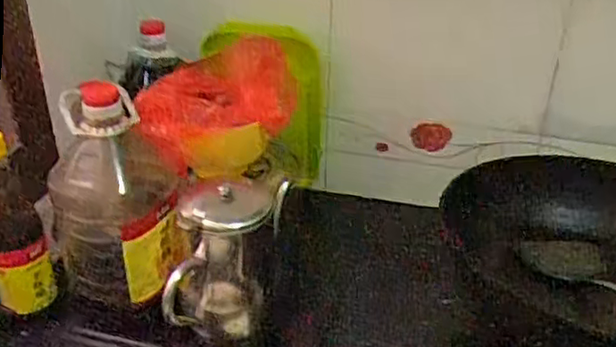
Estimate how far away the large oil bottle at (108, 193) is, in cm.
69.7
